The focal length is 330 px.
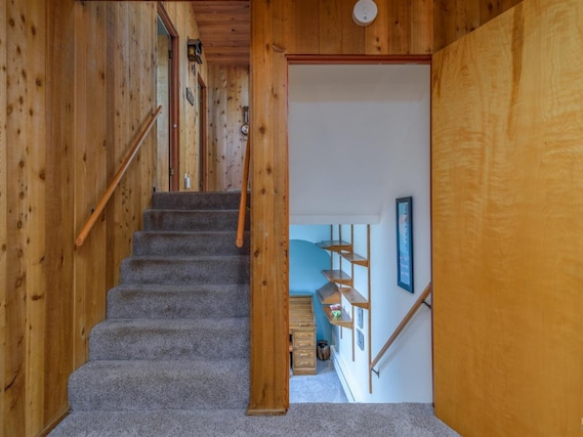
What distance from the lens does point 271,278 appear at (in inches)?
69.0

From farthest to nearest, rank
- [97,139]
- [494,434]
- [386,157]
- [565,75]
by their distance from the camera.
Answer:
1. [386,157]
2. [97,139]
3. [494,434]
4. [565,75]

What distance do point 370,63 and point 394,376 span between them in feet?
8.35

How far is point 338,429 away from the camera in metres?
1.66

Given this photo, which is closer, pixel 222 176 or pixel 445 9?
pixel 445 9

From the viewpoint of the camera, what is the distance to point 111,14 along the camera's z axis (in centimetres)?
229

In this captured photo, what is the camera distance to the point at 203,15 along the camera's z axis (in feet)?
15.1

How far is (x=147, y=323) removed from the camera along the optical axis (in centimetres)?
214

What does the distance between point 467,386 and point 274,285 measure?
1.03 metres

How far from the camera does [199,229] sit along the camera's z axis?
2.90 metres

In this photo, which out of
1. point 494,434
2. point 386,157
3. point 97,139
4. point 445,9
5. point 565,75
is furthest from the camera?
point 386,157

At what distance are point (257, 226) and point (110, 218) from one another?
120 centimetres

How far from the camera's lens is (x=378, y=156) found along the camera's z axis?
2.68 metres

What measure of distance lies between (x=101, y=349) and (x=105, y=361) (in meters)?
0.08

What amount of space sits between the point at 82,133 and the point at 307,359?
460 centimetres

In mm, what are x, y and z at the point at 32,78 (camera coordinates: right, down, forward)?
(-1207, -654, 1548)

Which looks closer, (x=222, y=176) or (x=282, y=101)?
(x=282, y=101)

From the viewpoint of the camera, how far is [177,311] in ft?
7.36

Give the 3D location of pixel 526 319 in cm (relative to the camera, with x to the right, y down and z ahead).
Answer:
(93, 40, 133)

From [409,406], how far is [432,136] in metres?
1.48

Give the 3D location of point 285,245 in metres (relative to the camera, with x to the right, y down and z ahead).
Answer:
(-0.03, 0.14, 1.77)

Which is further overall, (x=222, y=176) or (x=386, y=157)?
(x=222, y=176)

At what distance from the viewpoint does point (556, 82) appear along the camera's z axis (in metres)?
1.23
